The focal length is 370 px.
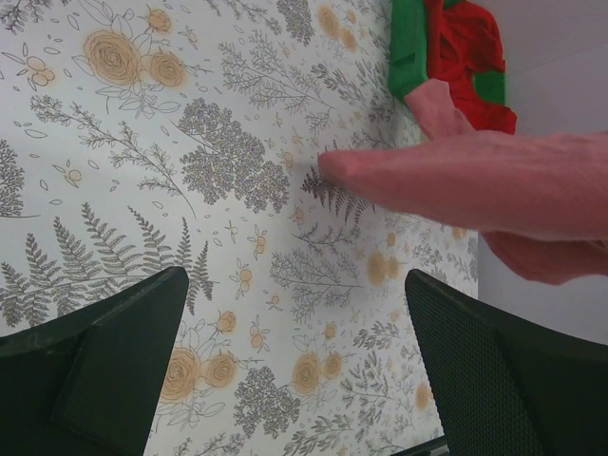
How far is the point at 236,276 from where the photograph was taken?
1.073 feet

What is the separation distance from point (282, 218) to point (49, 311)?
210mm

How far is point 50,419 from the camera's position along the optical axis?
0.069 m

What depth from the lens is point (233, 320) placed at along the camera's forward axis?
0.321 m

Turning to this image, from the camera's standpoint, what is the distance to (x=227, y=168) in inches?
12.98

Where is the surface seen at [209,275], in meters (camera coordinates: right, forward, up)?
(-0.072, 0.308, -0.037)

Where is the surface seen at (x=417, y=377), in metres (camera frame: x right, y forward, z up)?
(0.176, 0.540, -0.213)

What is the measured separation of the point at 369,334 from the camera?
46.2 cm

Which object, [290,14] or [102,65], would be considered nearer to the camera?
[102,65]

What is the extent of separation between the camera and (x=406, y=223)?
0.552 metres

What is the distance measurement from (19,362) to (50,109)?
229 millimetres

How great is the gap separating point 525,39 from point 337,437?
2.625 ft

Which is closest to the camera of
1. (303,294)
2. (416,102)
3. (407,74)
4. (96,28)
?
(96,28)

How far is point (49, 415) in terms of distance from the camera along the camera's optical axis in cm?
6.9

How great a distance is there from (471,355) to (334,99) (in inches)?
16.04

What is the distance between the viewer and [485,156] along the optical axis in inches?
11.47

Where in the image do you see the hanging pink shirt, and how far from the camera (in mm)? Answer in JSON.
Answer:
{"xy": [494, 185], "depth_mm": 276}

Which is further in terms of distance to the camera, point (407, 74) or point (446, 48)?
point (446, 48)
